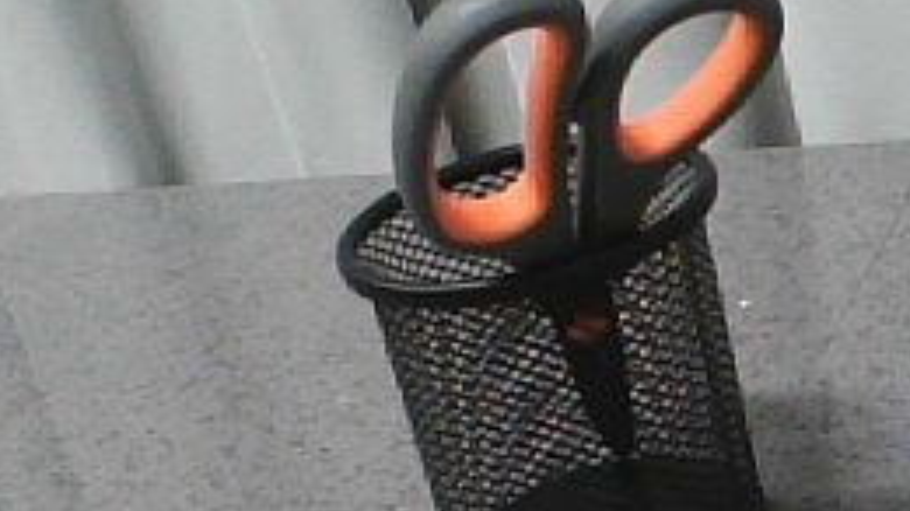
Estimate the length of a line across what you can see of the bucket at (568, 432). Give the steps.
Real size ≈ 7.5 cm
Edges: (415, 432), (736, 380)
Size in the image = √((736 − 415)² + (432 − 380)²) = 325 px
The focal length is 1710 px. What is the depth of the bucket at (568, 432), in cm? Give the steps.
Distance from the camera = focal length × real size ÷ size in the image = 1710 × 7.5 ÷ 325 = 39.5 cm
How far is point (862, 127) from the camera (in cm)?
67.4
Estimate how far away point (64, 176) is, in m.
0.809
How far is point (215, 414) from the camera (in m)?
0.558
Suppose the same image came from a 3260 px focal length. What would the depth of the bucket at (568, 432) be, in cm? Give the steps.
Distance from the camera = focal length × real size ÷ size in the image = 3260 × 7.5 ÷ 325 = 75.2 cm
